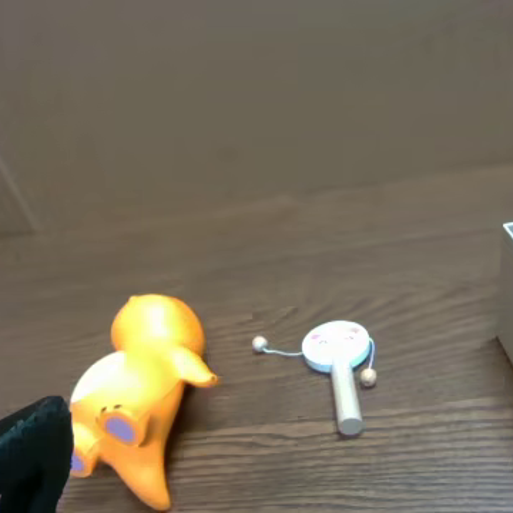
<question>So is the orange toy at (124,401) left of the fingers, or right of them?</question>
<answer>left</answer>
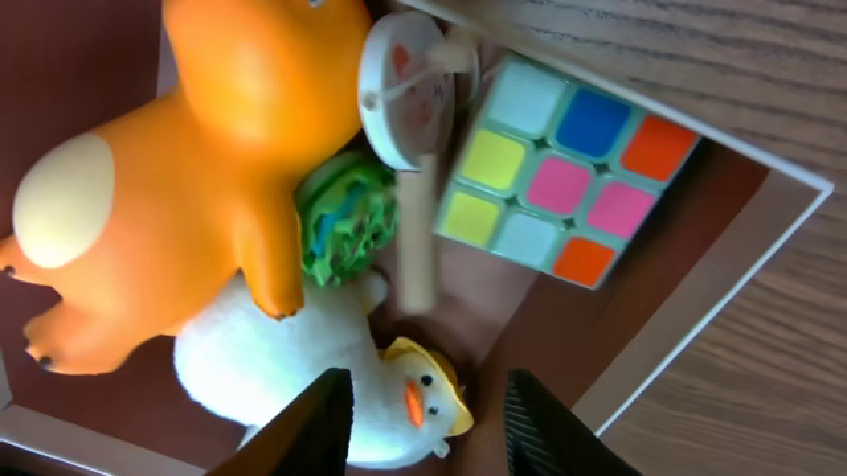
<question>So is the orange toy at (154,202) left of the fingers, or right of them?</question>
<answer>left</answer>
